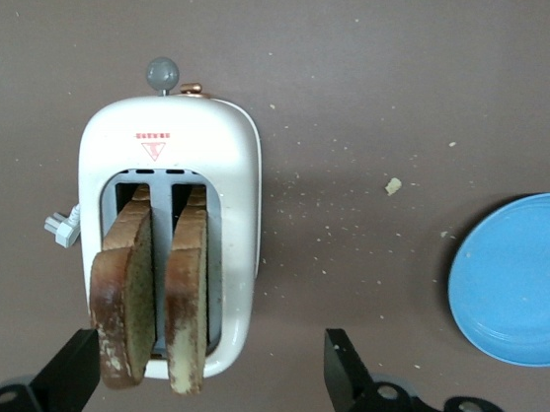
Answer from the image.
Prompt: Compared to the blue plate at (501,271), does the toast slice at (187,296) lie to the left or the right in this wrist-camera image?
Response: left

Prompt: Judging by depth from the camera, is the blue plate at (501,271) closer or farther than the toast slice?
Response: farther

